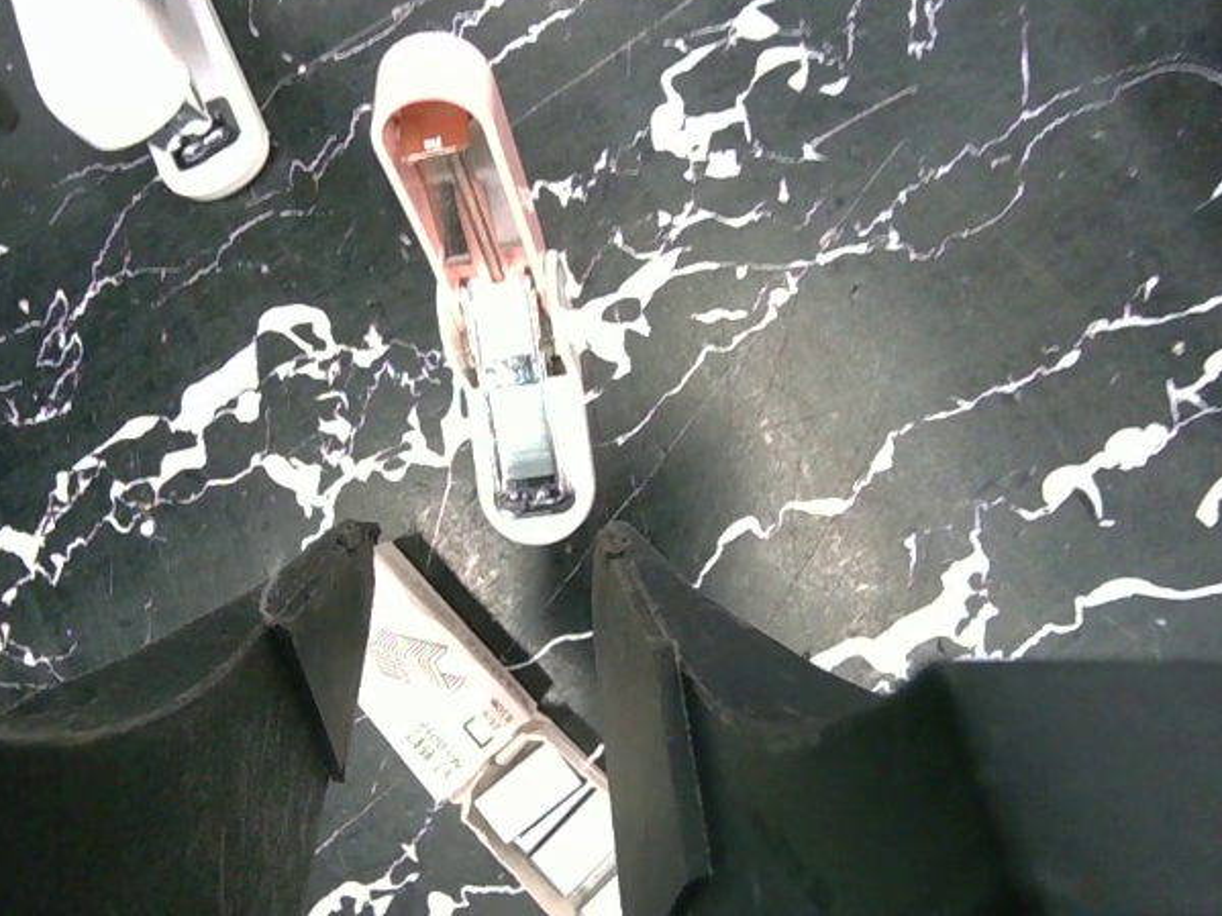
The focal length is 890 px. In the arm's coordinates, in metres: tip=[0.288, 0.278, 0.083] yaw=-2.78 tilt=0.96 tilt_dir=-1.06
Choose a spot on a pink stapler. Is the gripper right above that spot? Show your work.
Pink stapler: at (441, 125)
Where the gripper would land: (538, 527)
Gap right in the image ~ -0.006 m
Gap up in the image ~ 0.072 m
Image right, in the arm's axes = (cos(yaw), sin(yaw)) = (cos(-2.78), sin(-2.78)) = (-0.935, -0.354)
Image up, in the arm's axes = (-sin(yaw), cos(yaw)) = (0.354, -0.935)
Move = gap right * image right + gap up * image up = -0.006 * (-0.935, -0.354) + 0.072 * (0.354, -0.935) = (0.031, -0.065) m
Target = tip + move = (0.288, 0.278) + (0.031, -0.065) = (0.319, 0.213) m
Distance to move = sqrt(0.031**2 + (-0.065)**2) = 0.072 m
Lined up (within 0.02 m)? 0.072 >= 0.02, so no
